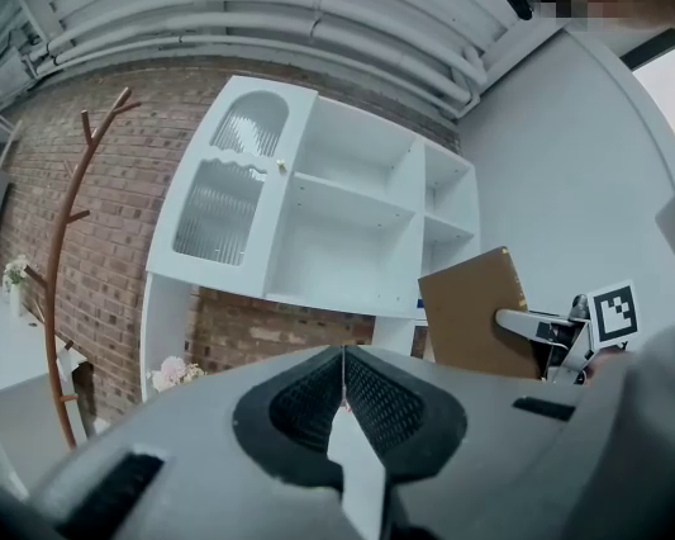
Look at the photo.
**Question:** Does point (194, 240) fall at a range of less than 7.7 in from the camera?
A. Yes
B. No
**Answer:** B. No

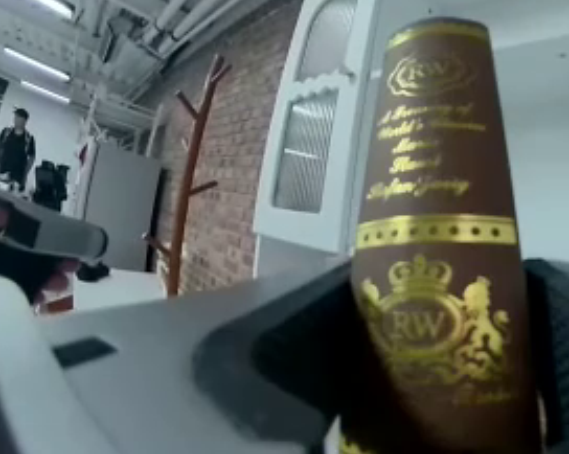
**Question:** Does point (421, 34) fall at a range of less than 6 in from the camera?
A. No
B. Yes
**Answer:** B. Yes

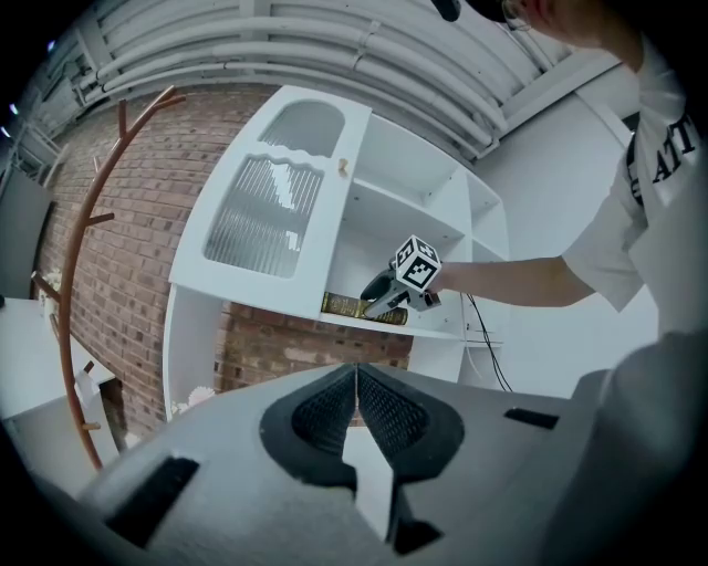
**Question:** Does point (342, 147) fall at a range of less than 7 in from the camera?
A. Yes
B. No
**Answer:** B. No

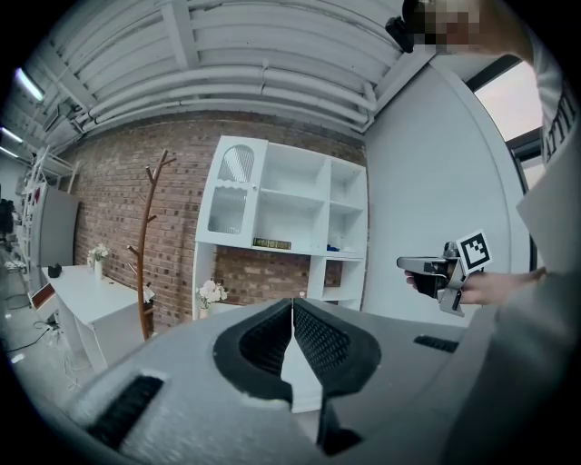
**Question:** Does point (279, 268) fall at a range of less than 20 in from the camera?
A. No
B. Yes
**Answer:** A. No

